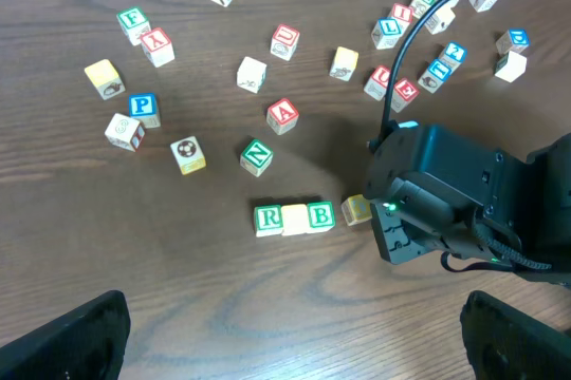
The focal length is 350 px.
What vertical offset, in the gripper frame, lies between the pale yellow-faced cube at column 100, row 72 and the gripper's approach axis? 19 mm up
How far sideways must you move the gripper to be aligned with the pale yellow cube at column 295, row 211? 3 mm right
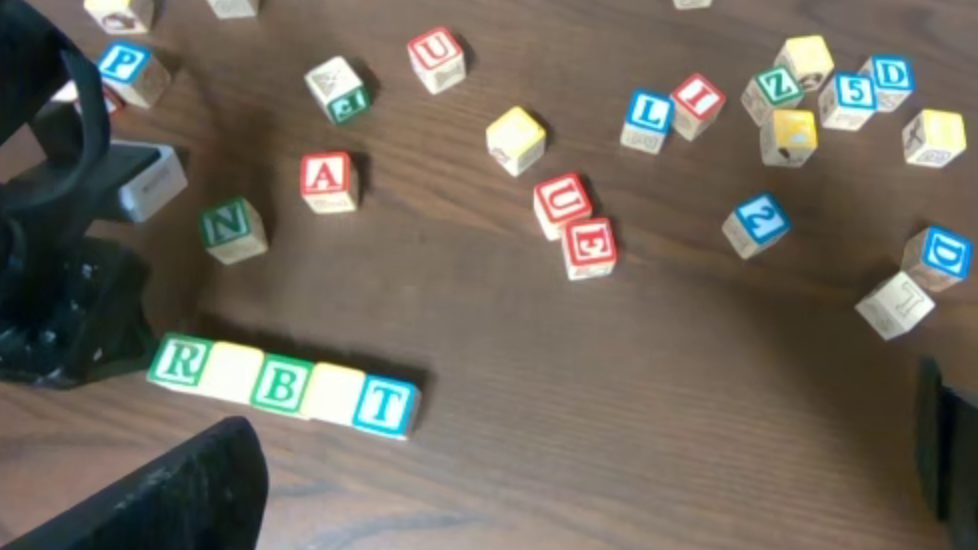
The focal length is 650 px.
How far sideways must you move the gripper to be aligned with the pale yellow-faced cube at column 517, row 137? 43 mm left
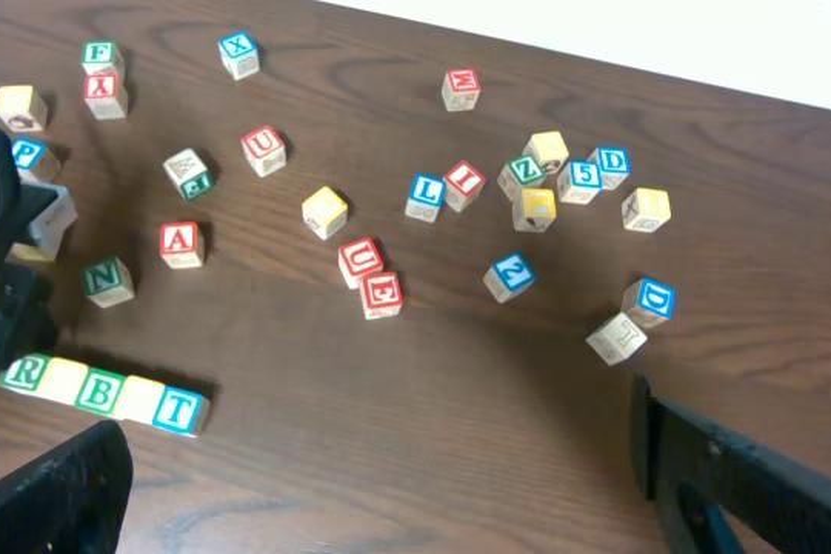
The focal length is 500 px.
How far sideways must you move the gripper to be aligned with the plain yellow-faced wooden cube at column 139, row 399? 174 mm left
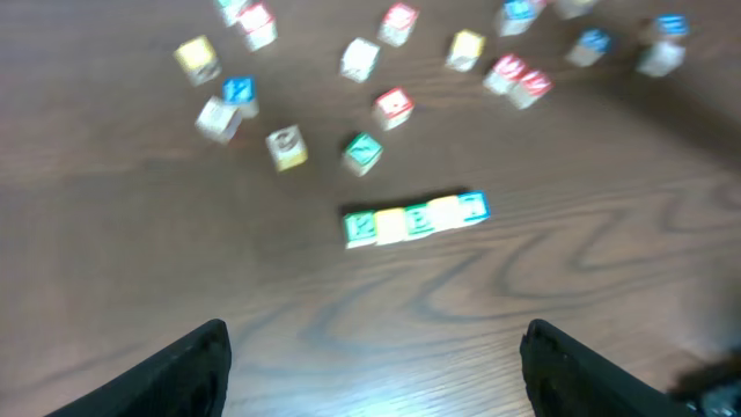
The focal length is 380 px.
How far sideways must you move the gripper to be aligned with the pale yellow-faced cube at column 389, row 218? 16 mm right
